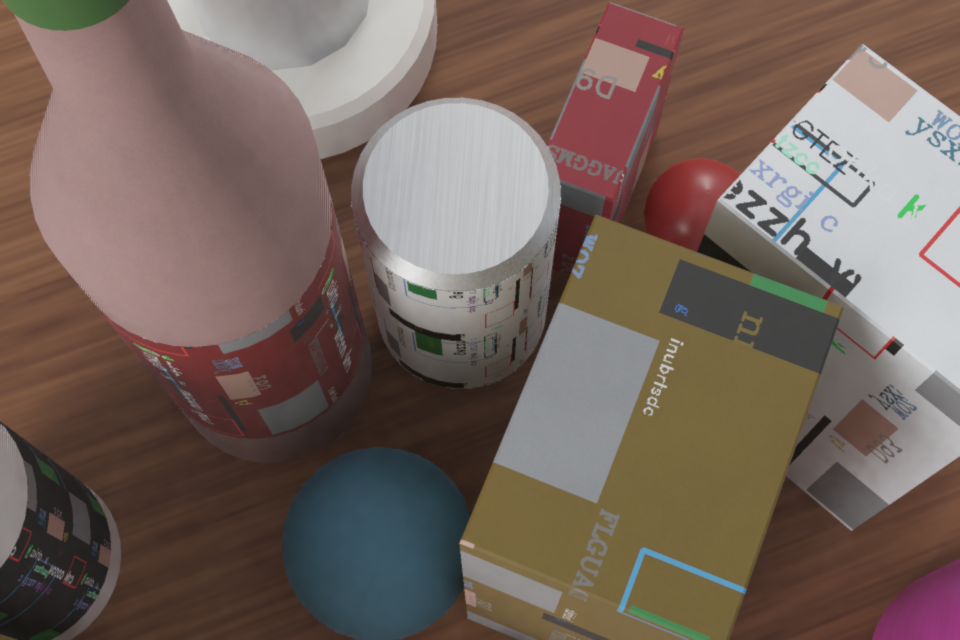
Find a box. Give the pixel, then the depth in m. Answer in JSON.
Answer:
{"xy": [872, 256], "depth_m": 0.388}

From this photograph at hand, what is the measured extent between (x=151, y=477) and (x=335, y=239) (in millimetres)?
167

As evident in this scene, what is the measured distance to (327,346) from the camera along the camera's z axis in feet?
1.480

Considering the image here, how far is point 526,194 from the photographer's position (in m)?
0.438

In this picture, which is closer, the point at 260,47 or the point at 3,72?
the point at 260,47

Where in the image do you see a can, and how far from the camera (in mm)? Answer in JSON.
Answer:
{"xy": [458, 238], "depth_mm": 434}

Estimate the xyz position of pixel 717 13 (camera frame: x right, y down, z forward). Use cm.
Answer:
(10.1, -13.0, 59.6)

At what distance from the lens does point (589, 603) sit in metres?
0.362

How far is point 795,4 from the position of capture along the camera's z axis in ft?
1.961

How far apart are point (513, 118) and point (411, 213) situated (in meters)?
0.046

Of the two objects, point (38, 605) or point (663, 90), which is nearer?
point (38, 605)

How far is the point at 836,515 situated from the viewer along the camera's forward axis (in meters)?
0.526

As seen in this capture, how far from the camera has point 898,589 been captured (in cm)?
52.1

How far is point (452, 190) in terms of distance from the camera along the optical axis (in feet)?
1.440

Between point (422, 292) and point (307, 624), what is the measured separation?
151 millimetres

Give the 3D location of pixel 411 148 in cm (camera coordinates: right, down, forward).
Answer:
(-2.2, -5.4, 44.4)

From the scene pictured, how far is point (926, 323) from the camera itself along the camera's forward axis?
38.2 cm

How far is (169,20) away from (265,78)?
2.57 inches

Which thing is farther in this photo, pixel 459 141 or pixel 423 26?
pixel 423 26
